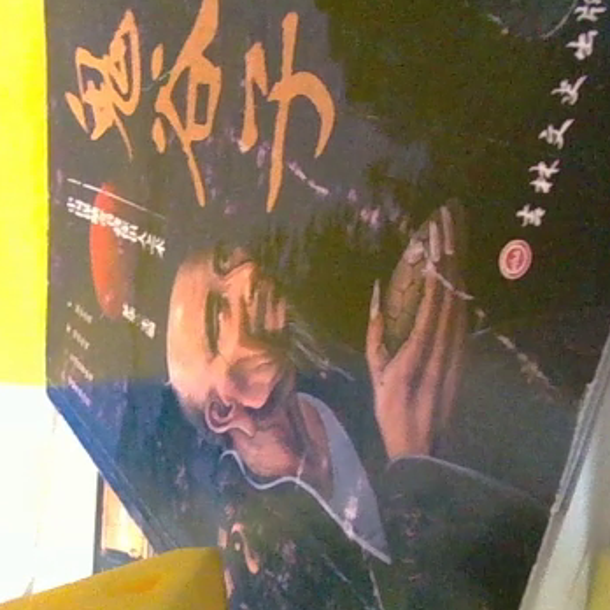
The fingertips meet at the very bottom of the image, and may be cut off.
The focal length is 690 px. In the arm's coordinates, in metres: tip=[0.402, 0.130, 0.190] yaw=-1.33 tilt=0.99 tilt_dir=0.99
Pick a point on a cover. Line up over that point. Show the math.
Cover: at (360, 148)
Spot straight below the gripper: (420, 581)
Gap right in the picture ≈ -0.004 m
Gap up in the picture ≈ 0.063 m
Picture right, in the arm's axes = (cos(yaw), sin(yaw)) = (cos(-1.33), sin(-1.33)) = (0.238, -0.971)
Picture up, in the arm's axes = (-sin(yaw), cos(yaw)) = (0.971, 0.238)
Move = gap right × picture right + gap up × picture up = -0.004 × (0.238, -0.971) + 0.063 × (0.971, 0.238) = (0.060, 0.019) m
Goal = tip + move = (0.402, 0.130) + (0.060, 0.019) = (0.462, 0.149) m
Distance to move = √(0.060² + 0.019²) = 0.063 m
Lined up to begin with (within 0.02 m)? 0.063 ≥ 0.02, so no
